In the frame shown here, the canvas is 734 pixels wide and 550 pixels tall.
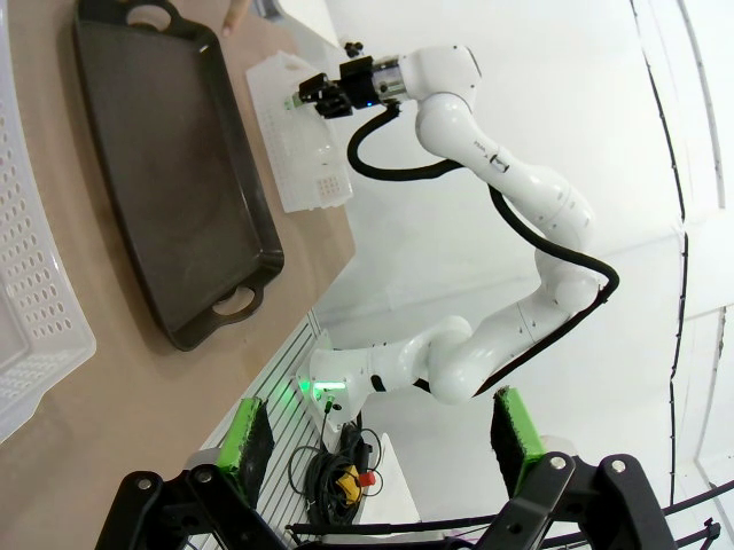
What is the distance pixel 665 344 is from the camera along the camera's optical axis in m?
1.633

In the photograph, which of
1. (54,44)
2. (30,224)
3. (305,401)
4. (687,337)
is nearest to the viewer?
(30,224)

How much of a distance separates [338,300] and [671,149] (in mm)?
1674

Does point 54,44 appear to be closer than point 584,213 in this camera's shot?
Yes

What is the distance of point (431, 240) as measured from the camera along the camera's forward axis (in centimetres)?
180.9

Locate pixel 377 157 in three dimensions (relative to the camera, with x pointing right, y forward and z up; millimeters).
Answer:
(48, 1662, 502)

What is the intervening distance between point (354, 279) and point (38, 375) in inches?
69.32

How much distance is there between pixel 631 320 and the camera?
162.3 centimetres

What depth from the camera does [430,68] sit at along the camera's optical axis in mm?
615

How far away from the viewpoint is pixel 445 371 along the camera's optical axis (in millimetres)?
888

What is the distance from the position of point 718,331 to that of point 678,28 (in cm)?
145.7

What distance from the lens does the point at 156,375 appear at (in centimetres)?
36.5

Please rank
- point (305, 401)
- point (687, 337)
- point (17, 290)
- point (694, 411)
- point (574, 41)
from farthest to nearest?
point (694, 411) → point (687, 337) → point (574, 41) → point (305, 401) → point (17, 290)

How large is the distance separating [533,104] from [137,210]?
1.495 meters

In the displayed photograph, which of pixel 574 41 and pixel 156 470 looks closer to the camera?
pixel 156 470

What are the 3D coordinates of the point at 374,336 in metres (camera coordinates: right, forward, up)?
(0.040, 2.043, -0.281)

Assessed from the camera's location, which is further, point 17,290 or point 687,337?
point 687,337

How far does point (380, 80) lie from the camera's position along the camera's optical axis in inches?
25.57

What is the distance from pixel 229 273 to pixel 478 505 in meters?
2.352

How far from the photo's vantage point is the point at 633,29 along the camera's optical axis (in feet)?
3.873

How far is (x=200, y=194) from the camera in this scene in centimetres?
48.6

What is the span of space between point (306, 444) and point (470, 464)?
4.897 ft

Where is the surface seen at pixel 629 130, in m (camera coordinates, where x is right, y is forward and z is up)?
(1.040, 1.342, 0.593)
